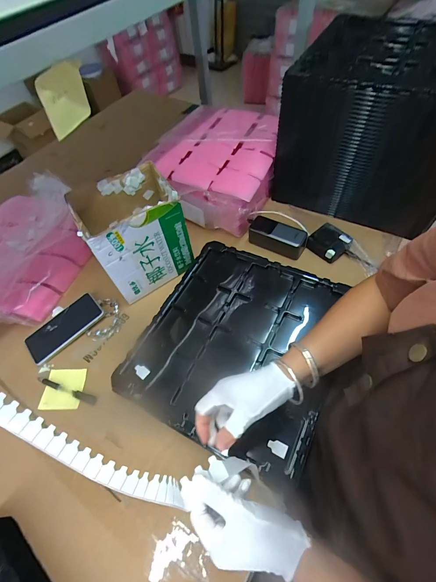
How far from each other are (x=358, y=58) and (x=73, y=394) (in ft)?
2.80

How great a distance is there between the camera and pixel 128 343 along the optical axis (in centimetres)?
61.0

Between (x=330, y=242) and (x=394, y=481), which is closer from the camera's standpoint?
(x=394, y=481)

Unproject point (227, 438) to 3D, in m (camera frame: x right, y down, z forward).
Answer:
(0.011, 0.177, 0.345)

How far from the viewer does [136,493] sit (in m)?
0.39

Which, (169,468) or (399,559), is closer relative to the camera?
(399,559)

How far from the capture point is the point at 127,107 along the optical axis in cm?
126.6

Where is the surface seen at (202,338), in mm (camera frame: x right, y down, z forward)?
(-28, 88, 534)

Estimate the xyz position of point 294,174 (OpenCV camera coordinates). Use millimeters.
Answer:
(195, -298, 737)

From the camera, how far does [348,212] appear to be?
720 mm

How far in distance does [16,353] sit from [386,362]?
66.8 centimetres

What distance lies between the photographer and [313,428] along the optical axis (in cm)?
43.7

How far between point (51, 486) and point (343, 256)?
28.12 inches

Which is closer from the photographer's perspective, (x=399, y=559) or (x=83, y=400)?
(x=399, y=559)

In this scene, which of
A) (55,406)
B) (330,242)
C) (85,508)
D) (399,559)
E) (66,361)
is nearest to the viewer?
(399,559)

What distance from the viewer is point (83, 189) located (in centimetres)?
54.6

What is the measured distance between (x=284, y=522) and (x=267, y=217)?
0.61 meters

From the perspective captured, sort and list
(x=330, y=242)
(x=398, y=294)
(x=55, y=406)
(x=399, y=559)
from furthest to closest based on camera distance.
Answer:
(x=330, y=242), (x=55, y=406), (x=398, y=294), (x=399, y=559)

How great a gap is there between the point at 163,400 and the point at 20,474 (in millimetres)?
268

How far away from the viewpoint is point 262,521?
0.973 feet

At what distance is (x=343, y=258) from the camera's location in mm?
657

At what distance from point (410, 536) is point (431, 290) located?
20.7 cm

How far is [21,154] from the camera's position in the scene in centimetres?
224.5
